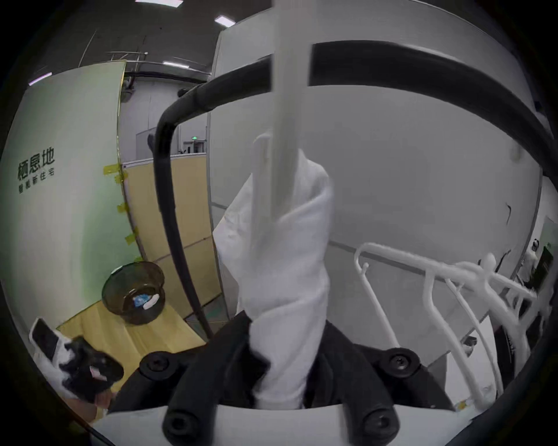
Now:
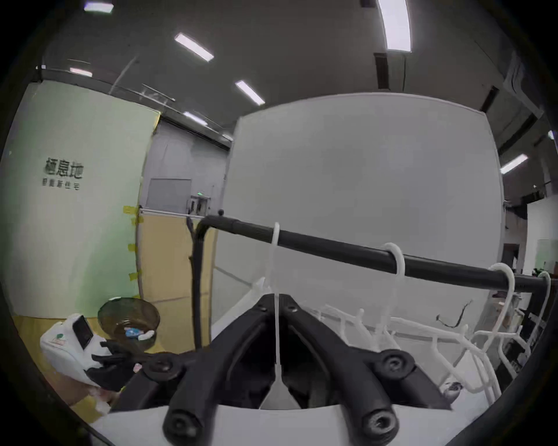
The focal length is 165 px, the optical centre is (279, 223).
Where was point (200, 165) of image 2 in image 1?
hidden
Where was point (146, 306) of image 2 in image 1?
[150, 267]
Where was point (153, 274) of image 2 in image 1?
[151, 229]
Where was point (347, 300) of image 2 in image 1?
[384, 233]
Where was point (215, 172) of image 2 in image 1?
hidden
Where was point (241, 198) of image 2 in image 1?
[232, 114]
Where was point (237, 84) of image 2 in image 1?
[216, 20]
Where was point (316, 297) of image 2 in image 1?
[343, 228]
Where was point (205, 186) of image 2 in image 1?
[199, 129]
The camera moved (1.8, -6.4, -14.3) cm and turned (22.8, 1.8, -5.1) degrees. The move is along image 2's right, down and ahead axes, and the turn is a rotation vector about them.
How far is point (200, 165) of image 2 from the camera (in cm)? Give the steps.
In image 1: hidden, so can't triangulate
Depth by eye ≈ 548.7 cm
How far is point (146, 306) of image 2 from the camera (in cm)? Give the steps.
In image 1: (150, 267)
Lens distortion: too large to triangulate
Depth by eye ≈ 68.6 cm
